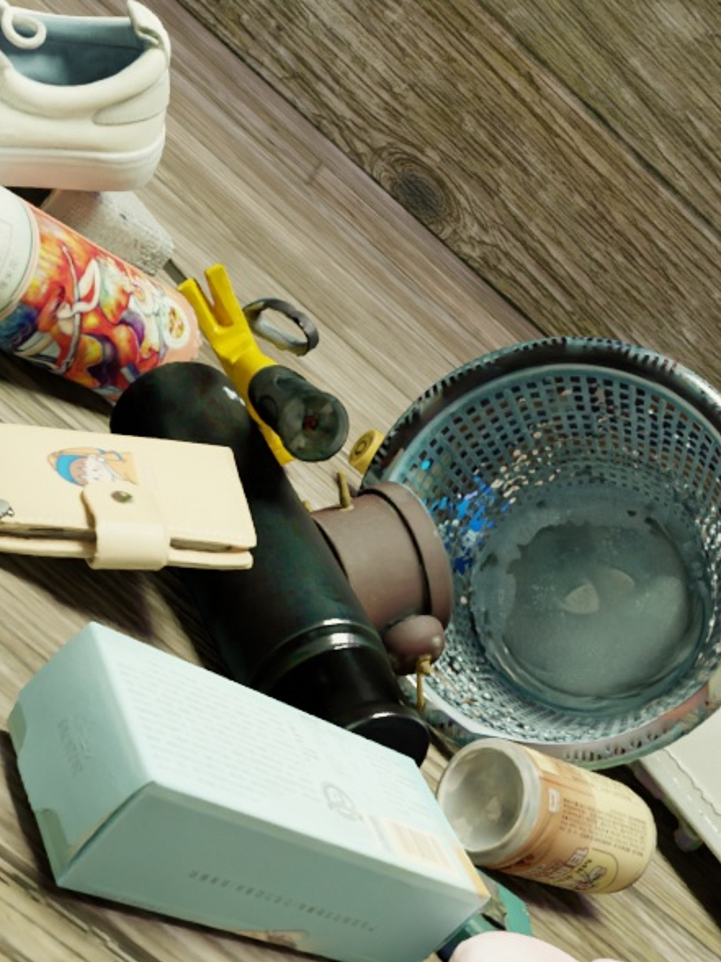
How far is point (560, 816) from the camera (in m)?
0.688
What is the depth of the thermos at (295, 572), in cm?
68.9
